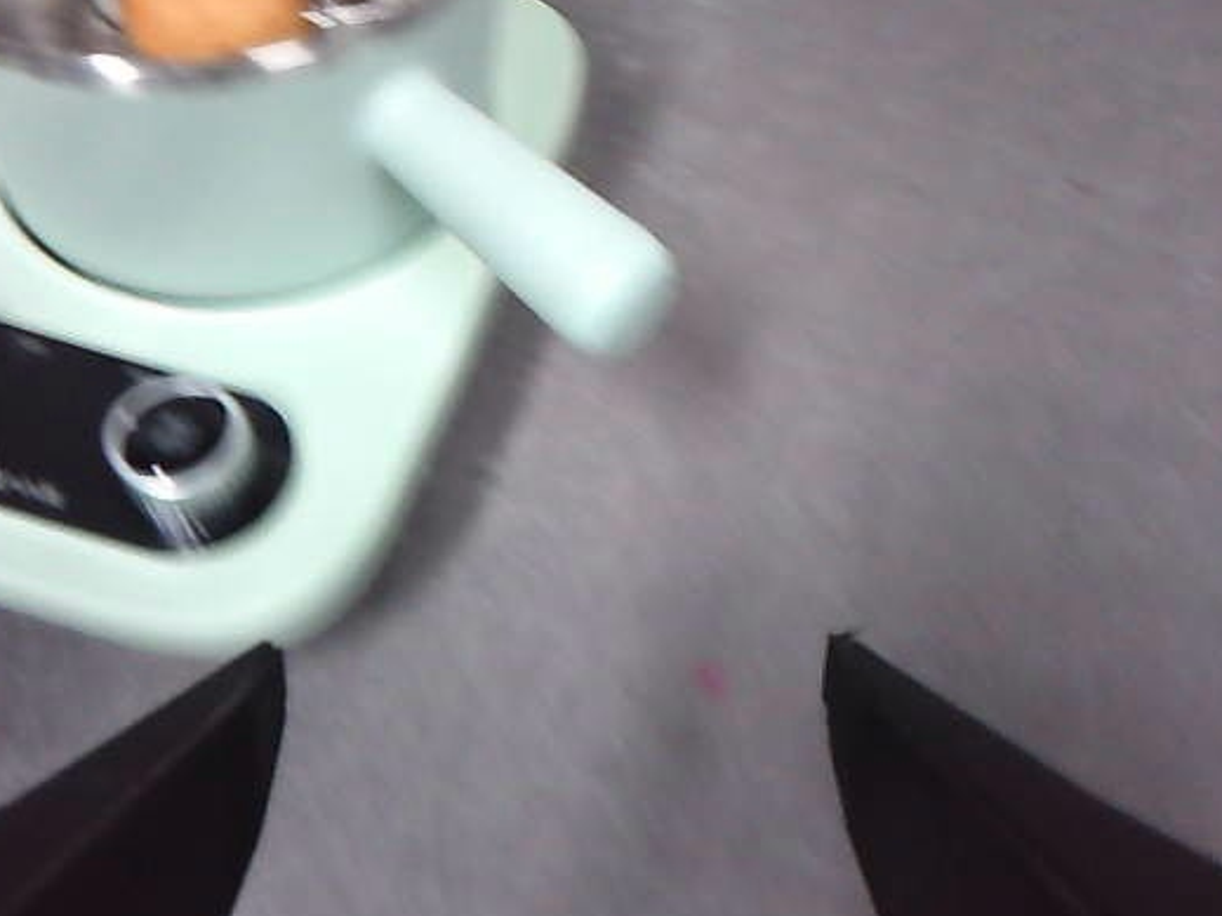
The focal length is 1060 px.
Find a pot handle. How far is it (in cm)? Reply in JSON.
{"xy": [563, 248], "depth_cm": 24.1}
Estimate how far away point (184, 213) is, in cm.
27.2
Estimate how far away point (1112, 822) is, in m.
0.081
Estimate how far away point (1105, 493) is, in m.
0.355
